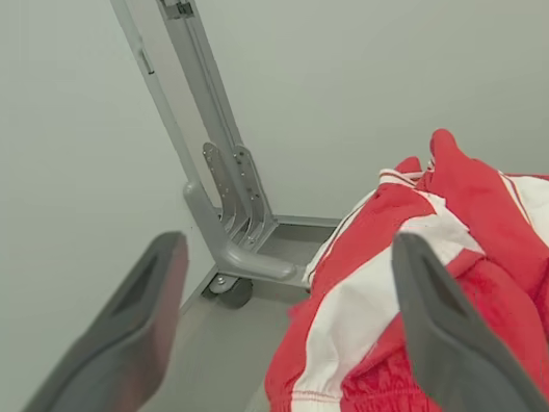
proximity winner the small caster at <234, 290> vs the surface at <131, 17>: The surface at <131, 17>
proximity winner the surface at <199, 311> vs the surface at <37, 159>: The surface at <37, 159>
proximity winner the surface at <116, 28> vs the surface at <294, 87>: The surface at <116, 28>
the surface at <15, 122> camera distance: 50.4 centimetres
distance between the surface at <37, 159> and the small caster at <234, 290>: 35.8 centimetres
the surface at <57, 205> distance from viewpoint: 54.8 centimetres
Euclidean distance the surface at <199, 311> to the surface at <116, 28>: 42.3 centimetres
